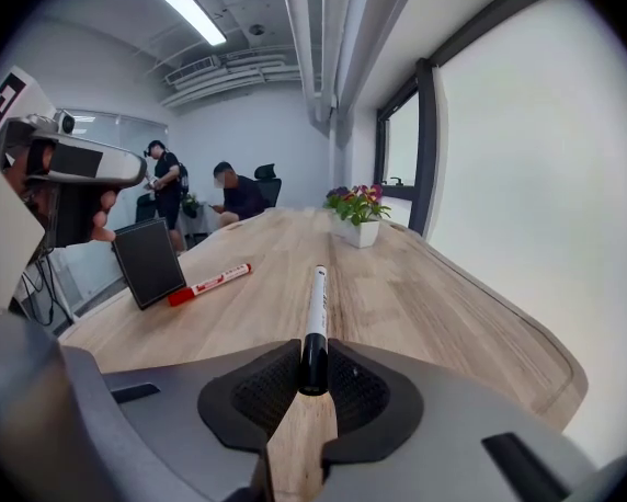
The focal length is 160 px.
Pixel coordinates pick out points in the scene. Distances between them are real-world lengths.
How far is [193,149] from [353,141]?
292.7 cm

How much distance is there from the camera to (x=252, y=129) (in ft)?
7.839

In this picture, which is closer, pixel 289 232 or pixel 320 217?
pixel 289 232

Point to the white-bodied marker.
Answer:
(314, 310)

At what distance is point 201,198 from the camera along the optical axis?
9.303ft

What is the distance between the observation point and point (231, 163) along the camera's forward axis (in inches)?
102.50

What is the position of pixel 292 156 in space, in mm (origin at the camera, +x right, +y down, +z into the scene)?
(-353, -1583, 2556)

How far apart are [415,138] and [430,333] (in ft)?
4.463

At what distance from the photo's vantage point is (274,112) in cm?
227.8

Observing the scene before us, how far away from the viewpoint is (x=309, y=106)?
180.9 cm

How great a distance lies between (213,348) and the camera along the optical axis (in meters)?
0.137

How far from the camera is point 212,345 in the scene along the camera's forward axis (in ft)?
0.457

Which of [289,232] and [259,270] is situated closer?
[259,270]

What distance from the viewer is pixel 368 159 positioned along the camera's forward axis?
63.33 inches

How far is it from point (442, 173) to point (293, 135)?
244.9 centimetres

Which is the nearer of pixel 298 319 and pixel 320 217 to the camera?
pixel 298 319

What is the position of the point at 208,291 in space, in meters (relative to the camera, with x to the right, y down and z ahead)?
(-0.165, 0.061, 0.230)

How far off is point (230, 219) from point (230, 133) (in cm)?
209.6
